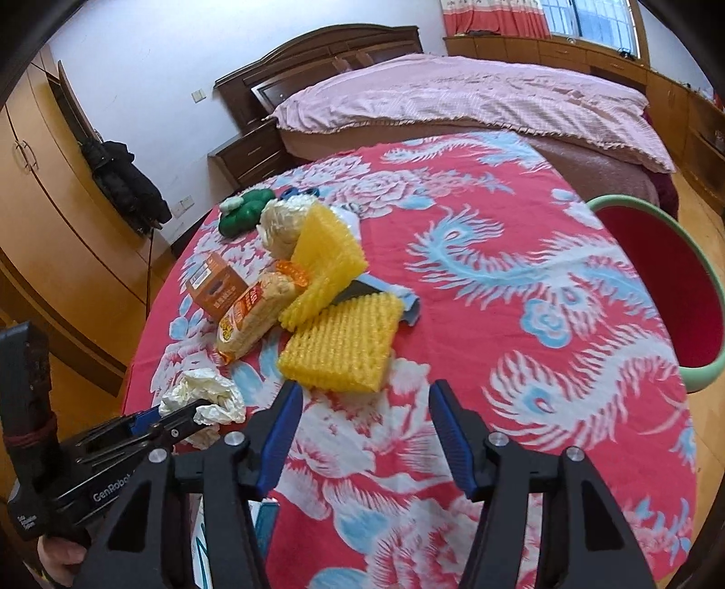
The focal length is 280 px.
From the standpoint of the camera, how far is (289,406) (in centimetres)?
10.0

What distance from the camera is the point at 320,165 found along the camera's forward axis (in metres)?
0.413

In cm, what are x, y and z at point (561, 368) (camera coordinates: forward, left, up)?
(13.1, -11.6, -3.1)

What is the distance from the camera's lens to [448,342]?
0.167 m

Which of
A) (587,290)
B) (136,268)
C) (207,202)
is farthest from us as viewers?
(207,202)

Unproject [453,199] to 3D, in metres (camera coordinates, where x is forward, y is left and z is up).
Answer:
(0.252, -0.090, 0.116)

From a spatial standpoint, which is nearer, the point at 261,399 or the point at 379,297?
the point at 379,297

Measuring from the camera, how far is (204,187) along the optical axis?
162.1 centimetres

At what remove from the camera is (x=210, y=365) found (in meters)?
0.221

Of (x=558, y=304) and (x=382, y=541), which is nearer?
(x=382, y=541)

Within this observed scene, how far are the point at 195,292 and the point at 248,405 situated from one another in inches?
4.22

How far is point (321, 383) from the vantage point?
0.163 m

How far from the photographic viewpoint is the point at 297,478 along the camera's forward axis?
0.472 feet

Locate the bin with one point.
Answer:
(657, 290)

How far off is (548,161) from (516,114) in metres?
0.173

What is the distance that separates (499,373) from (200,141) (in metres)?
2.146

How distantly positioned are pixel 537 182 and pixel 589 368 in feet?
0.705

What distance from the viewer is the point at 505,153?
0.285m
